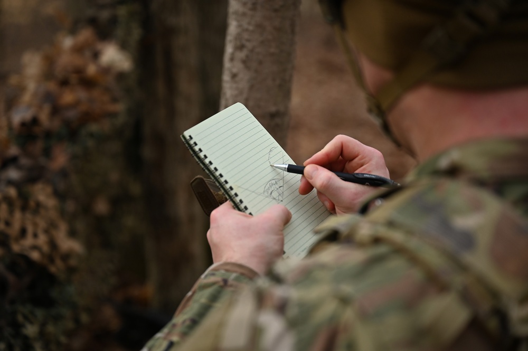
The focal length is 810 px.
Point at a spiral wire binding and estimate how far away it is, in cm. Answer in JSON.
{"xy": [214, 173], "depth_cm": 80.1}
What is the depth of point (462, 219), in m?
0.573
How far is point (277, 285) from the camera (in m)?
0.594
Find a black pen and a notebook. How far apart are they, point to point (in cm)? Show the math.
Black pen: pixel (347, 177), depth ~ 82.6 cm
Notebook: pixel (254, 172), depth ~ 82.1 cm
Gap in the image plane ~ 9.5 cm
Depth gap = 82.6 - 82.1 = 0.5 cm
Distance = sqrt(gap in the image plane**2 + depth gap**2) = sqrt(9.5**2 + 0.5**2) = 9.5 cm
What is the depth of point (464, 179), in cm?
59.1
